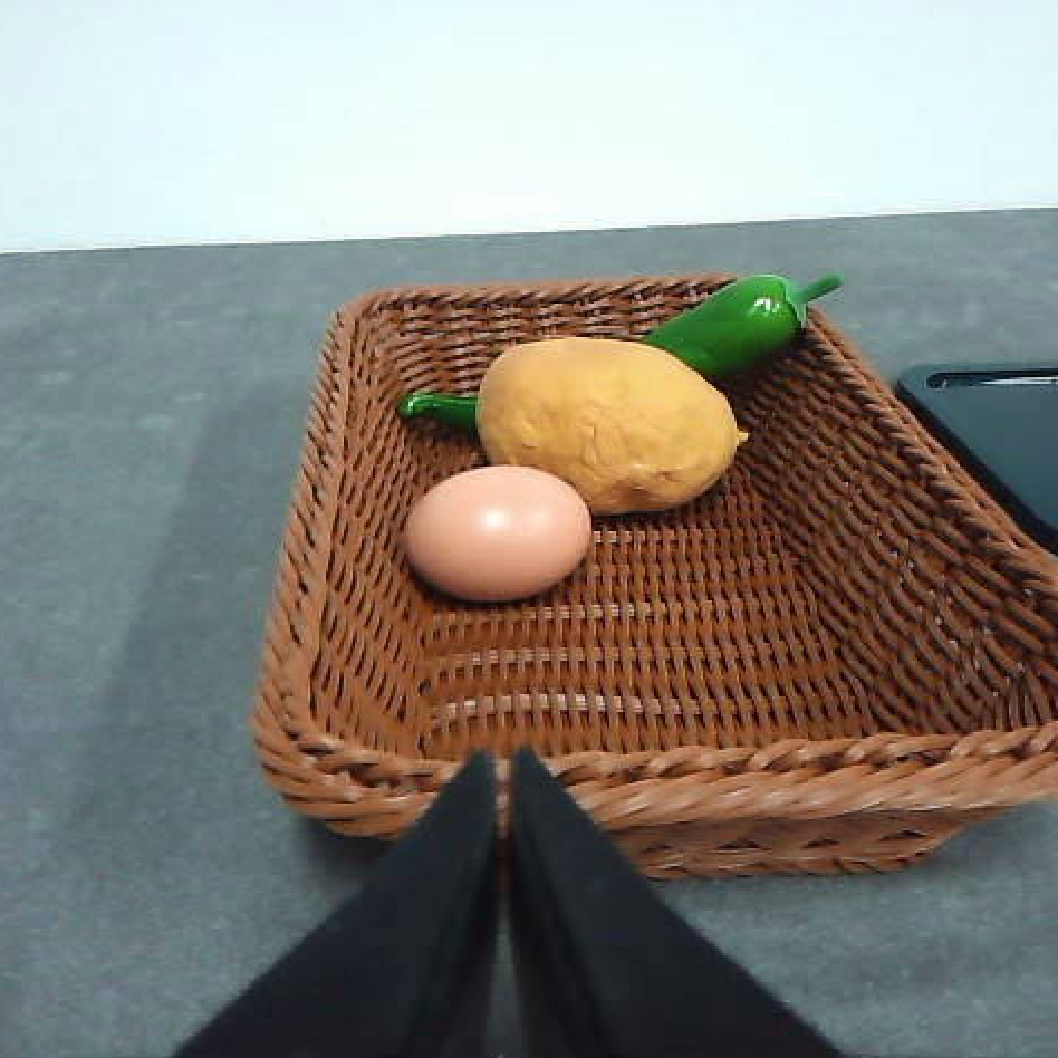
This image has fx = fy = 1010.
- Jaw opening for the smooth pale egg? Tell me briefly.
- I'd say 5.9 centimetres.
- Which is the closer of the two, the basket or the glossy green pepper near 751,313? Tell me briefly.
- Going with the basket.
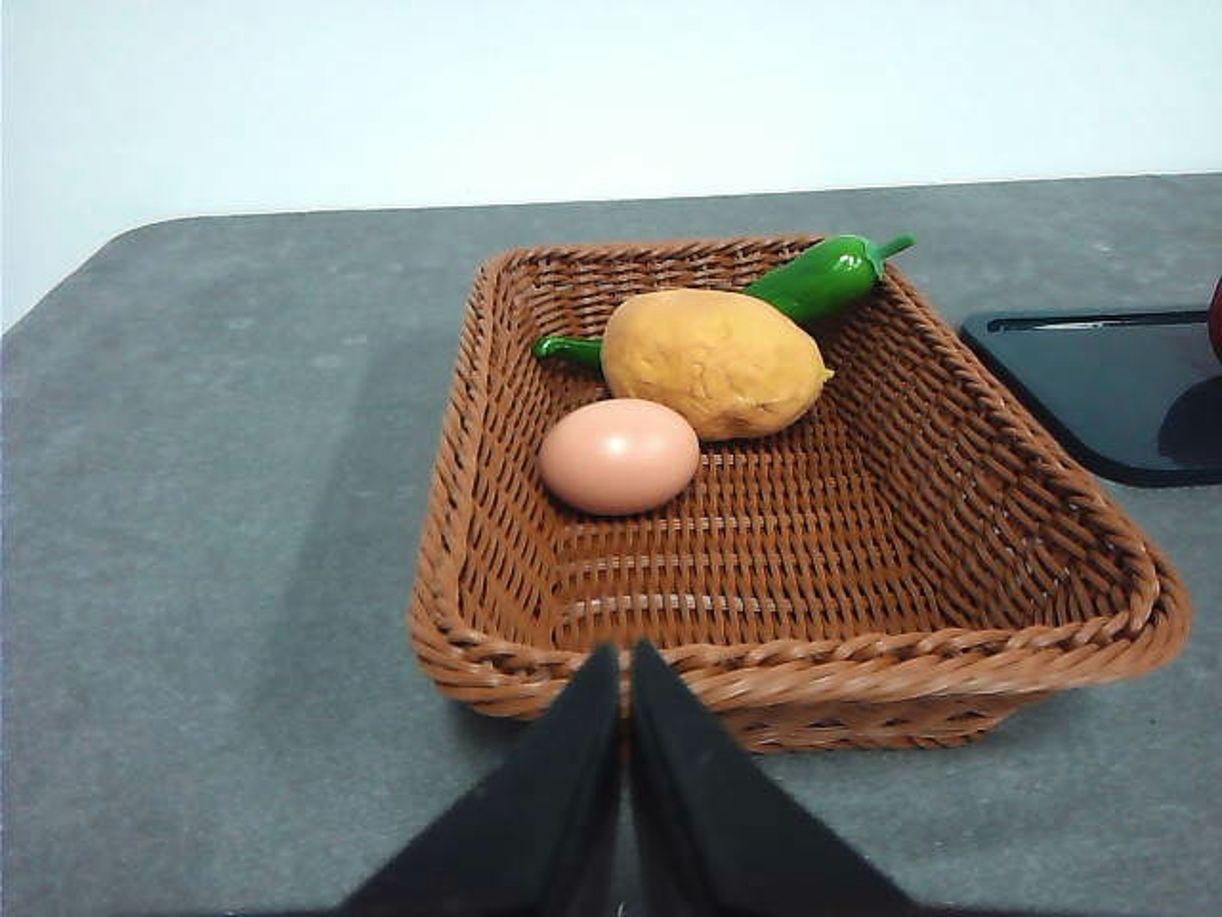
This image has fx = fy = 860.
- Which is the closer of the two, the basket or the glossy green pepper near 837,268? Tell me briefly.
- Going with the basket.
